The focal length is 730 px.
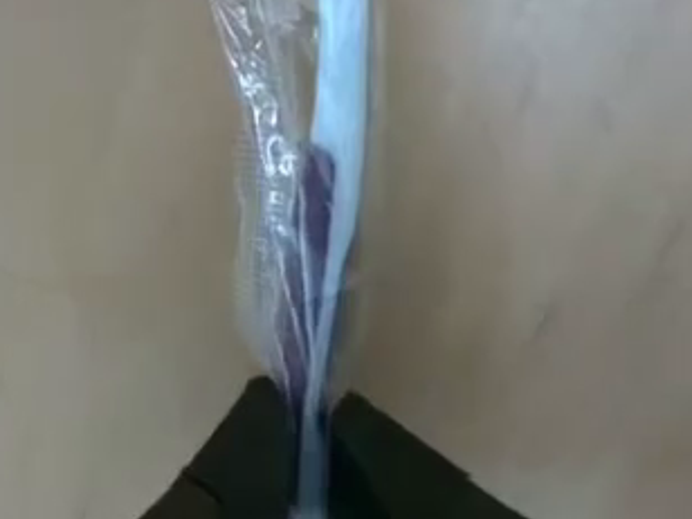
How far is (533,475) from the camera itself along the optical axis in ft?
0.344

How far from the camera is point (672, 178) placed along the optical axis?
0.093 meters

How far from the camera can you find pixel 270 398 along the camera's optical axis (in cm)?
9.8

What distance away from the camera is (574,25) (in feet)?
0.285

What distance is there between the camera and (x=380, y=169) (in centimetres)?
9.1

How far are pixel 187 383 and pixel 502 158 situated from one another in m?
0.051

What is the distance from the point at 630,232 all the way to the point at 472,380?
2.7cm

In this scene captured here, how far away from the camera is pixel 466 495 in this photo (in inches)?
2.87

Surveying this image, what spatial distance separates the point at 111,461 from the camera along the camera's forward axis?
0.340ft

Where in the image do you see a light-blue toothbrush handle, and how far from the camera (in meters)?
(340, 147), 0.089 meters

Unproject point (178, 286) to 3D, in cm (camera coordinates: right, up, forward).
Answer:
(-2.3, -0.4, 9.5)

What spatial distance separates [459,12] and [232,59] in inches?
1.04

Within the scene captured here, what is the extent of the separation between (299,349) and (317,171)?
0.024 m

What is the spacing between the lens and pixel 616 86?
0.089m

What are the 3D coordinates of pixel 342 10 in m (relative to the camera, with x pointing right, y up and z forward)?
(-0.001, 0.028, 0.085)

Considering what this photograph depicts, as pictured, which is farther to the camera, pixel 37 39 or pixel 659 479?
pixel 659 479
